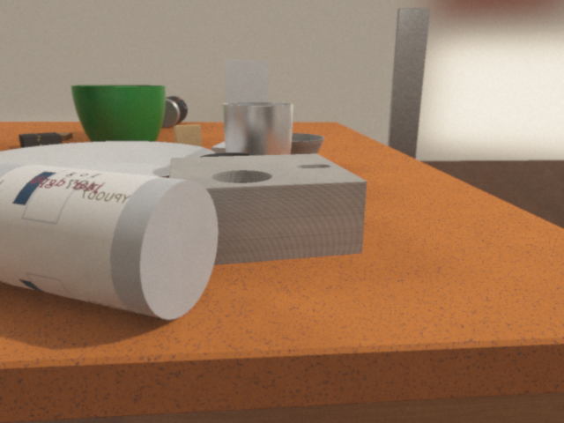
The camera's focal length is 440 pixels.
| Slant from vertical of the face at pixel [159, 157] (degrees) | 62 |
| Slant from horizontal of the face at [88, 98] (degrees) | 86 |
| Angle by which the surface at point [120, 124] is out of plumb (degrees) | 16 |
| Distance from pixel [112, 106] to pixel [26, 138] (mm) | 137 |
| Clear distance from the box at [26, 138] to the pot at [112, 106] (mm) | 42 |
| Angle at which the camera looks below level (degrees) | 17 |
